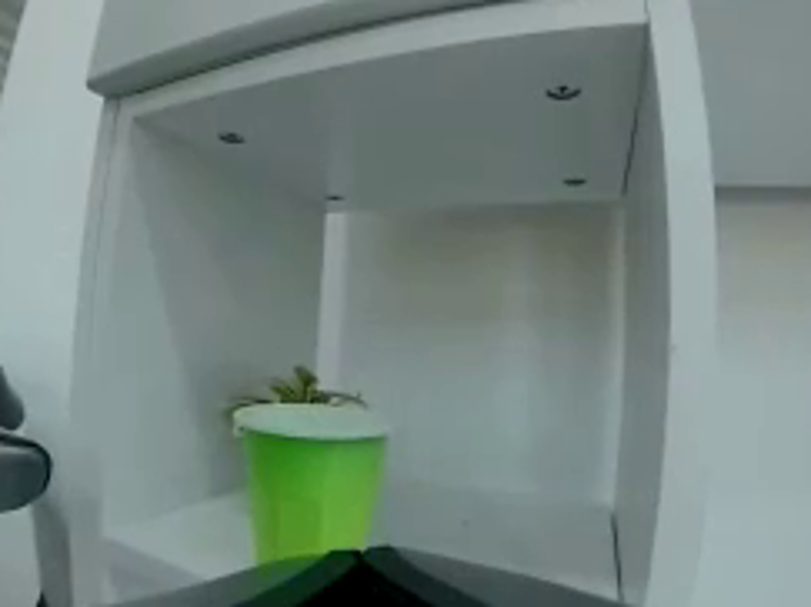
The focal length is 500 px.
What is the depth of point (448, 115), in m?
0.238
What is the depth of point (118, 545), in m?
0.233
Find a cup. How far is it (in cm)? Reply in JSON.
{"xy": [312, 478], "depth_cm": 19.7}
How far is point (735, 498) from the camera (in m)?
0.346
